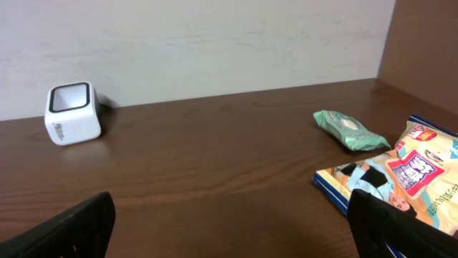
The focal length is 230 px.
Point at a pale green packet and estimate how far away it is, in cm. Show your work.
Location: (360, 140)
Opposite edges: (318, 111), (374, 148)
Size in the image = √((374 - 318)² + (148 - 111)²) = 67 px
Actual size ≈ 11.1 cm
Depth = focal length × actual size / size in the image = 230 × 11.1 / 67 = 38.1 cm
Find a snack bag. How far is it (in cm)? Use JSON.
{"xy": [408, 176], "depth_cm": 29.1}
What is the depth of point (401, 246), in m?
0.07
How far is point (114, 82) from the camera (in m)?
0.56
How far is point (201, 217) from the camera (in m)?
0.29
